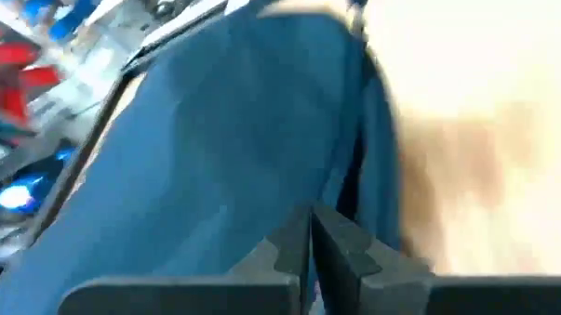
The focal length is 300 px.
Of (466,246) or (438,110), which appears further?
(438,110)

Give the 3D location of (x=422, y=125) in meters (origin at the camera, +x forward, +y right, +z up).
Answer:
(0.242, 0.115, 0.026)

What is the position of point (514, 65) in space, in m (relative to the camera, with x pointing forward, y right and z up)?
(0.234, 0.184, 0.072)

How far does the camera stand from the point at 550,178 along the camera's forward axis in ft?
0.585

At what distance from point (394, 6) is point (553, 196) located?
27.4cm

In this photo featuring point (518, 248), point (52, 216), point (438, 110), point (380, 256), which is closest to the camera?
point (380, 256)

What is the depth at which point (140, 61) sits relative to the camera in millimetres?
652

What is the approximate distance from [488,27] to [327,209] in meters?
0.280

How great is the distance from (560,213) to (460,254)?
5.7 centimetres

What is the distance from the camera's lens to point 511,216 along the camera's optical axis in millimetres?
177

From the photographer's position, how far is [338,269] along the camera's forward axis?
2.84 inches

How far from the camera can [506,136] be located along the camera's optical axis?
0.674 ft

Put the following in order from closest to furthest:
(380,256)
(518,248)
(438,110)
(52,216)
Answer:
(380,256) → (518,248) → (438,110) → (52,216)

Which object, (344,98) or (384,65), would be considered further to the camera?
(384,65)

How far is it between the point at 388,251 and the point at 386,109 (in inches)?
4.87

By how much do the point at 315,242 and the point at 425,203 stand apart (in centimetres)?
14.4

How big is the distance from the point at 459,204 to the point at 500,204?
0.023m

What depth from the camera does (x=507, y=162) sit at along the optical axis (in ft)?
0.641

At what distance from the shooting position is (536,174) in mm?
183

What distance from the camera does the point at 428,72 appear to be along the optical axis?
27.2 cm

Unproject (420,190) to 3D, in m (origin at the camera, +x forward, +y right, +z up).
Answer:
(0.213, 0.100, -0.023)

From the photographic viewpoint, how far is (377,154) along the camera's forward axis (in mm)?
163
